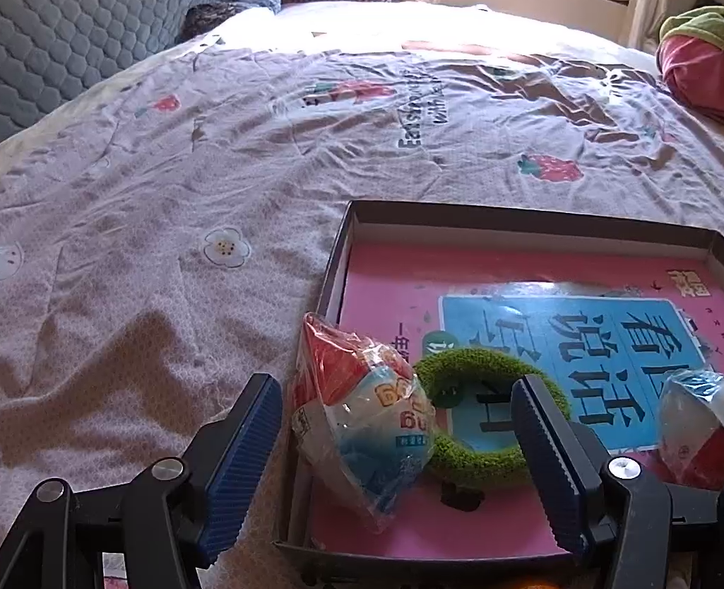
(1) Please report the distance between the lens and pixel (237, 341).
1: 233 millimetres
2: 371 millimetres
3: 590 millimetres
Solution: 1
(2) Please report the distance between the lens and pixel (558, 218).
1: 68 millimetres
2: 139 millimetres
3: 285 millimetres
Solution: 3
(3) Please report the distance between the lens and pixel (353, 327).
1: 125 millimetres
2: 242 millimetres
3: 65 millimetres
Solution: 2
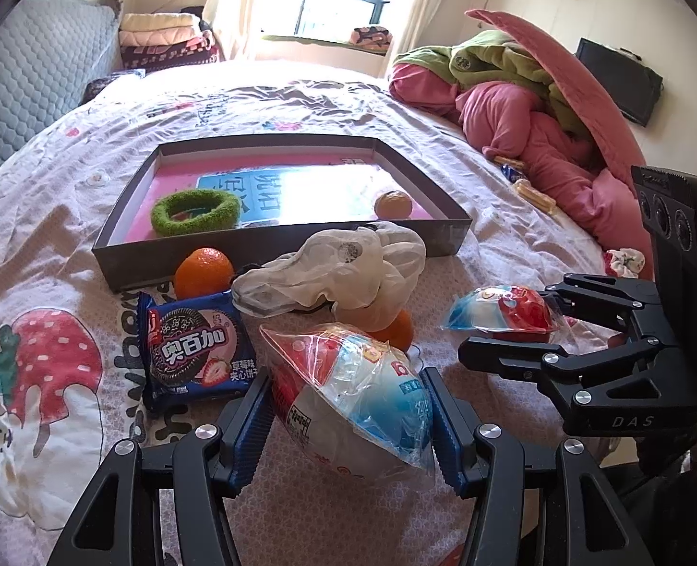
(4) Please report the distance between the lens and pixel (591, 177).
1: 58 millimetres
2: 241 millimetres
3: 489 millimetres
4: 118 millimetres
Solution: 3
(5) Please report the distance between the lens and pixel (176, 126).
1: 398 millimetres
2: 597 millimetres
Solution: 1
(6) Please report the distance between the lens and pixel (288, 358).
1: 148 millimetres
2: 232 millimetres
3: 94 millimetres
4: 364 millimetres
Solution: 3
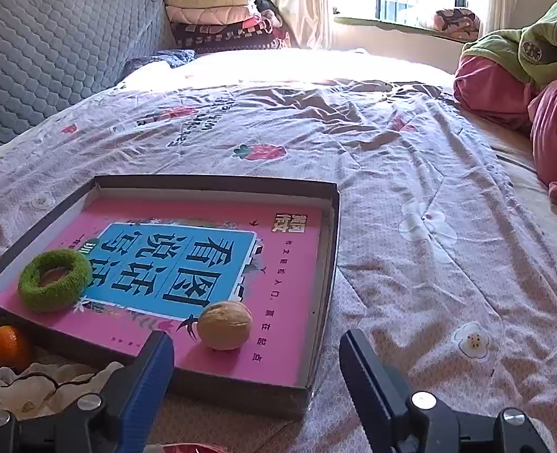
(7) Please report the distance between the lens and pixel (329, 25).
1: 502 millimetres
2: 2247 millimetres
3: 1062 millimetres
4: 237 millimetres
Solution: 2
(8) Please report the distance between the lens and pixel (145, 243).
1: 190 millimetres
2: 297 millimetres
Solution: 2
(9) Please report the distance between the lens and pixel (157, 31).
1: 1455 millimetres
2: 706 millimetres
Solution: 1
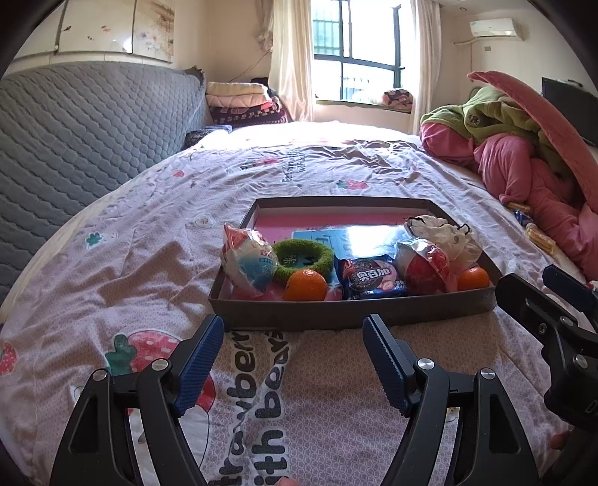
(10) Please report the distance between the lens and pixel (443, 184).
1: 500 millimetres
2: 51 millimetres
3: 234 millimetres
4: 109 millimetres
Solution: 1
(11) Please report the distance between the lens and pixel (355, 194).
1: 439 millimetres
2: 784 millimetres
3: 2502 millimetres
4: 1400 millimetres
Solution: 1
(12) Please report the distance between the lens and pixel (439, 198).
1: 638 millimetres
2: 427 millimetres
Solution: 2
